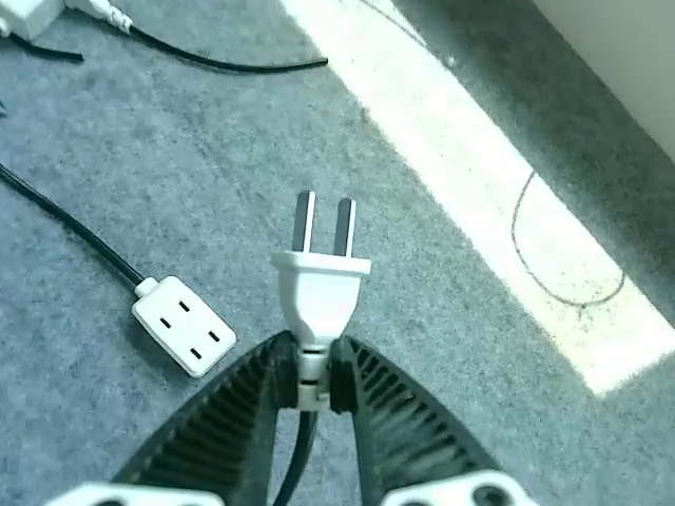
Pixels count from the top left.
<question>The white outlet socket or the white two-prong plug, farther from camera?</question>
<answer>The white outlet socket.</answer>
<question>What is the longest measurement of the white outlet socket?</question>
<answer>Roughly 0.058m.</answer>
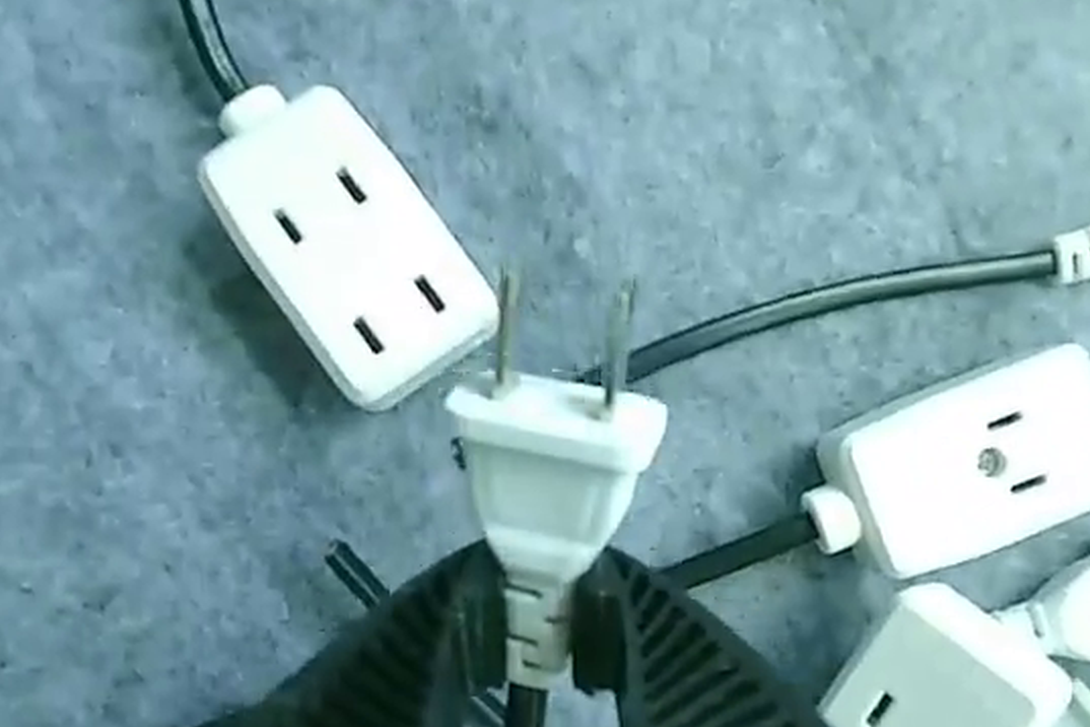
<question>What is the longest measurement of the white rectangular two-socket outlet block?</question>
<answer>Roughly 0.059m.</answer>
